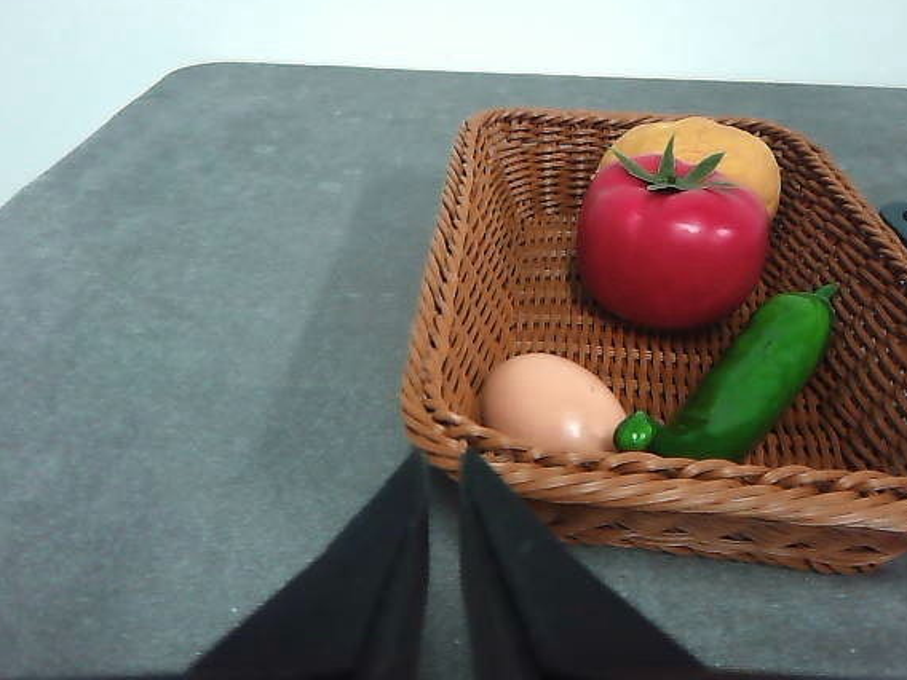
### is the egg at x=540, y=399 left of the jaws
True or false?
False

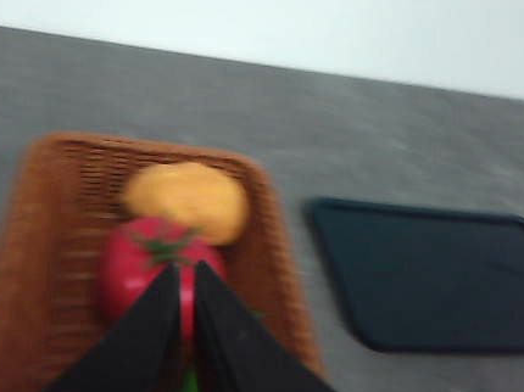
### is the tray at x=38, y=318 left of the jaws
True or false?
True

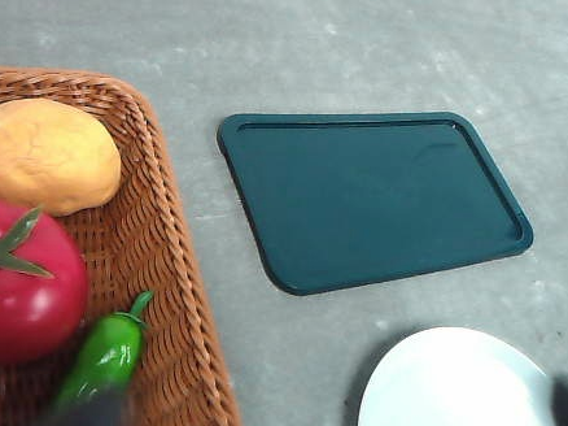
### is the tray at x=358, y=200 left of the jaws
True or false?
False

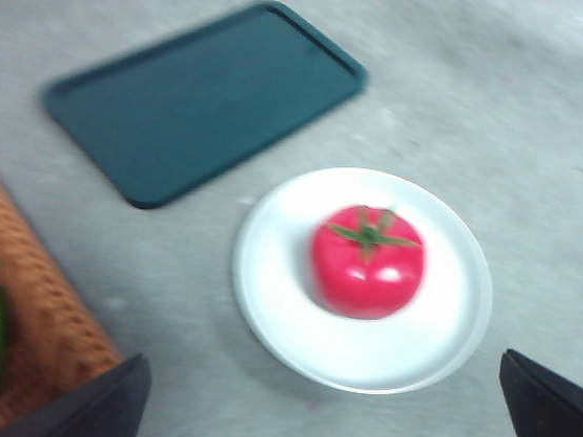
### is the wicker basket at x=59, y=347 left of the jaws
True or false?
True

